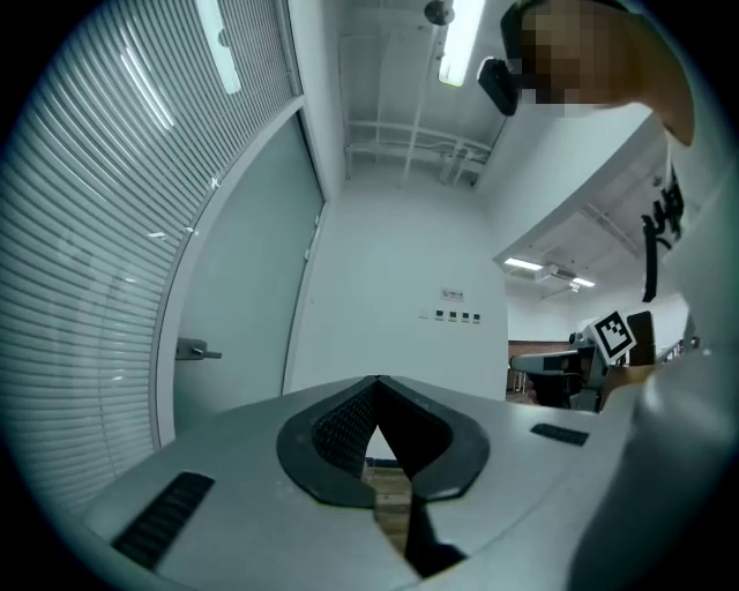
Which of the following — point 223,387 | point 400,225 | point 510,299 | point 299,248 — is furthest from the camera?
point 510,299

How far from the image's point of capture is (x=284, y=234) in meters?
0.968

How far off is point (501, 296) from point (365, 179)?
2.050 m

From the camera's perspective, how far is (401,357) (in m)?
1.393

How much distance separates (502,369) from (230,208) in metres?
2.253

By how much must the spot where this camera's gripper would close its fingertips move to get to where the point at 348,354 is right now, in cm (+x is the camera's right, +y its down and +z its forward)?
(-20.0, 45.0, 127.7)

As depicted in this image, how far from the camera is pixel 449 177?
1.935 m

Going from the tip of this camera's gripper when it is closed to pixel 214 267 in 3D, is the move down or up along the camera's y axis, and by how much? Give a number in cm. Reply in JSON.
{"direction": "up", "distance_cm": 15.3}

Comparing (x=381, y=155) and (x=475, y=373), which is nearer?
(x=475, y=373)

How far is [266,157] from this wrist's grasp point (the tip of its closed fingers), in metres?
1.004

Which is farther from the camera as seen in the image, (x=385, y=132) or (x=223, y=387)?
(x=385, y=132)

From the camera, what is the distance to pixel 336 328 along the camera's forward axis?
4.729ft

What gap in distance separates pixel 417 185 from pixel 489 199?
91.8cm

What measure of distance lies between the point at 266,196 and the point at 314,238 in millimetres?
667

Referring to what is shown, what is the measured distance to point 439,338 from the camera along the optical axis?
4.719 feet

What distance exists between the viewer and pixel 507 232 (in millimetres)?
1439

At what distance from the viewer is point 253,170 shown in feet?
1.888

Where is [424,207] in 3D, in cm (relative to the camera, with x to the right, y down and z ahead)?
(60.1, -99.3, 181.7)

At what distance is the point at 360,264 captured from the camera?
1601mm

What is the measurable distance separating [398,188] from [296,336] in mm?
1931

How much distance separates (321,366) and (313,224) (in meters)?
1.191

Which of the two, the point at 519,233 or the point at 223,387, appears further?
the point at 519,233

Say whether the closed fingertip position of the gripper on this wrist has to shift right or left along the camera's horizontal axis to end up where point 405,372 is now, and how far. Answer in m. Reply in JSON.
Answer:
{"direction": "right", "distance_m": 0.278}

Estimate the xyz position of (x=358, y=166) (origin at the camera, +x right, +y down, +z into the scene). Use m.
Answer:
(-0.169, -1.677, 1.985)

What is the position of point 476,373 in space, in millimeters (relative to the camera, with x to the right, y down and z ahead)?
(947, 717, 1357)

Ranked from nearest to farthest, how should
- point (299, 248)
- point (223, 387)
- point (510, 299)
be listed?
point (223, 387), point (299, 248), point (510, 299)

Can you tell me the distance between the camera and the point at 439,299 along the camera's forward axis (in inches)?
60.30
